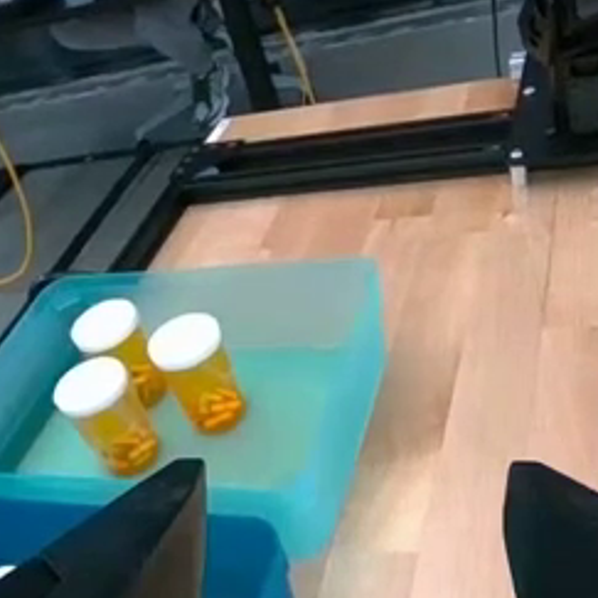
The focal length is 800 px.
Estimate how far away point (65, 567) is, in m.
0.07
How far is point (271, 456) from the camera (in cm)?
48.7
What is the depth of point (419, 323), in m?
0.54
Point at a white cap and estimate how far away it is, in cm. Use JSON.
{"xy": [185, 340], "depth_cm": 48.6}
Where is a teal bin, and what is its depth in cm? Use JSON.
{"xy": [301, 313], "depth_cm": 53.3}
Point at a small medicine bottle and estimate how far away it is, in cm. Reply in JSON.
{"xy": [92, 397], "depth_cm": 47.1}
